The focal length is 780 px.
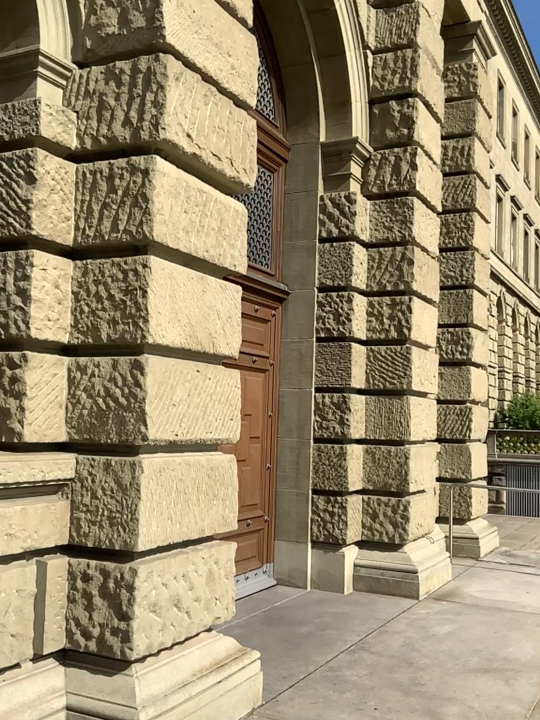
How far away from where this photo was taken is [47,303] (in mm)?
3976

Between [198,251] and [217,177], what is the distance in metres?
0.45

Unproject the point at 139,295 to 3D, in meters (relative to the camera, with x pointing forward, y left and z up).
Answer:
(3.97, 0.66, 0.32)

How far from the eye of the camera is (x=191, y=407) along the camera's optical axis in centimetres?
418

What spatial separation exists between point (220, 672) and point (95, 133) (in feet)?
9.60

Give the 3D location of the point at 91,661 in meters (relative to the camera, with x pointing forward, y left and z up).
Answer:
(3.91, 0.89, -1.50)

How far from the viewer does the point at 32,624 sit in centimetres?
375

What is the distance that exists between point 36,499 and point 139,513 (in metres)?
0.50

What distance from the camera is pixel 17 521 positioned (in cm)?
369

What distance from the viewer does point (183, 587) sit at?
166 inches

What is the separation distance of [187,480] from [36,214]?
1583 mm

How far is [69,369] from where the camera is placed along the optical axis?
3.98 m

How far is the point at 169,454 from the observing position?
4056 millimetres

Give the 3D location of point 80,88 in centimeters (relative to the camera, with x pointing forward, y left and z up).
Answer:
(416, 100, 143)

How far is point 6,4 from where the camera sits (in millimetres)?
4135

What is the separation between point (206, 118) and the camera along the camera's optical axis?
4.30 metres
